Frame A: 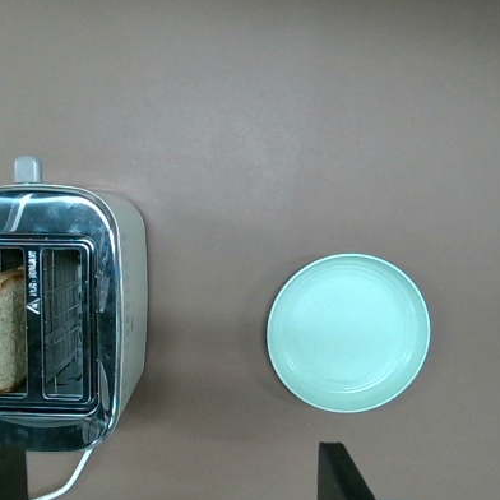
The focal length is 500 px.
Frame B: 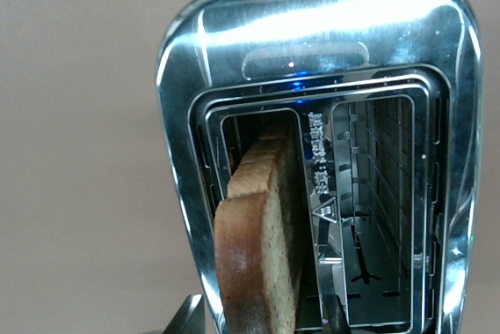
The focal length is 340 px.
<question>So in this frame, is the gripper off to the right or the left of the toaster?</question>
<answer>left</answer>
